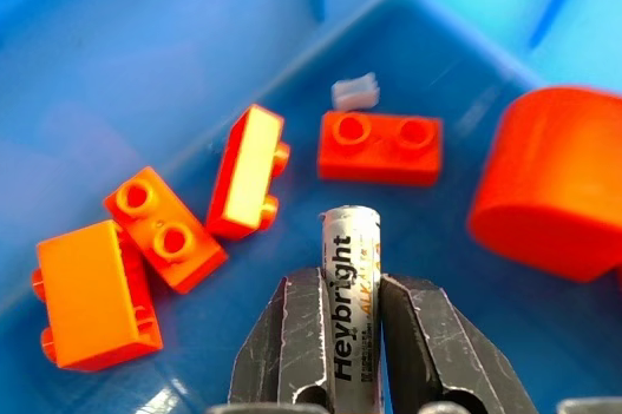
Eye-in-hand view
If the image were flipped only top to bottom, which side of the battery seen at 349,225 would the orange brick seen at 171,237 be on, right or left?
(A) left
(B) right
(A)

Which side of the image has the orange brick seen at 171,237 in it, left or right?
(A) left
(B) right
(A)

